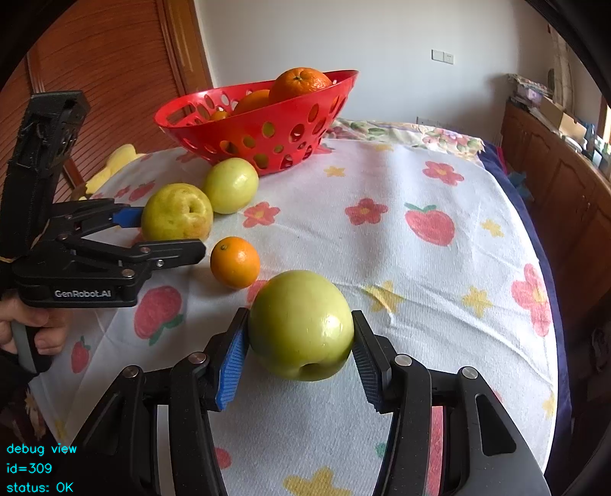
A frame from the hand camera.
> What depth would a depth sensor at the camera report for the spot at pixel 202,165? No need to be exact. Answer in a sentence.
Seen from the camera, the spot at pixel 202,165 lies at a depth of 298mm.
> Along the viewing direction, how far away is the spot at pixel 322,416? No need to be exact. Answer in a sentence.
Seen from the camera, the spot at pixel 322,416 lies at a depth of 99mm.
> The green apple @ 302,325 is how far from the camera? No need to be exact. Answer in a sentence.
Along the camera's viewing axis, the green apple @ 302,325 is 86mm out.
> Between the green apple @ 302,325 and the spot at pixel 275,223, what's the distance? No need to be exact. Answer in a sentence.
Between the green apple @ 302,325 and the spot at pixel 275,223, the distance is 123mm.
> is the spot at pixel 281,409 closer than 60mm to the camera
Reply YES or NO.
NO
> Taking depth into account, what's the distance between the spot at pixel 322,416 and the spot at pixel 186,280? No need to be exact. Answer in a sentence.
The spot at pixel 186,280 lies at a distance from the spot at pixel 322,416 of about 134mm.
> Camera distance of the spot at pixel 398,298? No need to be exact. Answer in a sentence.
From where the picture was taken, the spot at pixel 398,298 is about 138mm away.
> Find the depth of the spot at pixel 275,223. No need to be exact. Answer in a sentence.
The camera's distance to the spot at pixel 275,223 comes out to 196mm.
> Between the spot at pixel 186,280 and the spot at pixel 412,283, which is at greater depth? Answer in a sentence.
Of the spot at pixel 186,280 and the spot at pixel 412,283, the one farther from the camera is the spot at pixel 186,280.
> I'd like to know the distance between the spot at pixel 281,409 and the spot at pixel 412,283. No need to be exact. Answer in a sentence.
Between the spot at pixel 281,409 and the spot at pixel 412,283, the distance is 112mm.
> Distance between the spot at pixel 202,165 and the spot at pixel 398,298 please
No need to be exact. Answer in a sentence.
The segment joining the spot at pixel 202,165 and the spot at pixel 398,298 has a length of 298mm.
